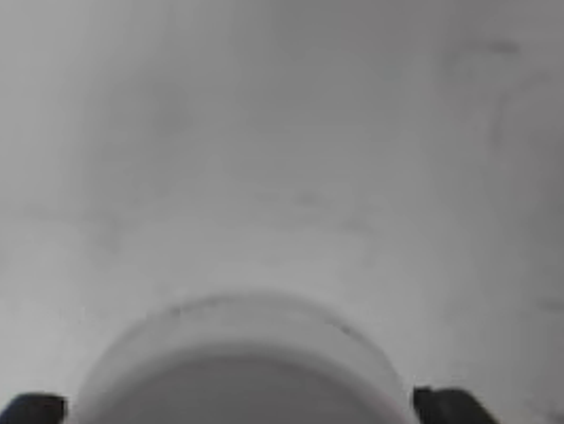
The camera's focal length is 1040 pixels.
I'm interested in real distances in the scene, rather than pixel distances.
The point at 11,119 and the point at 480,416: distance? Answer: Estimated: 9.8 centimetres.
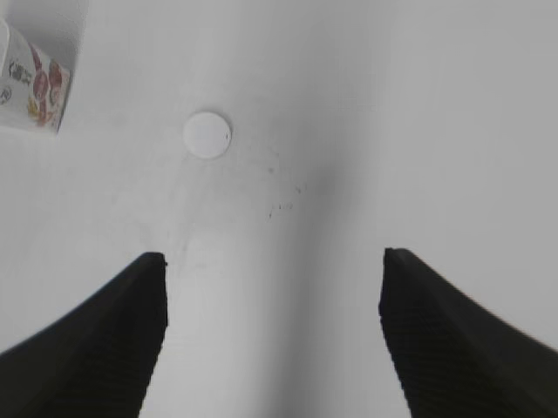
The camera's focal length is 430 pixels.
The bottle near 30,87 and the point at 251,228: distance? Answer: Estimated: 18.6 centimetres.
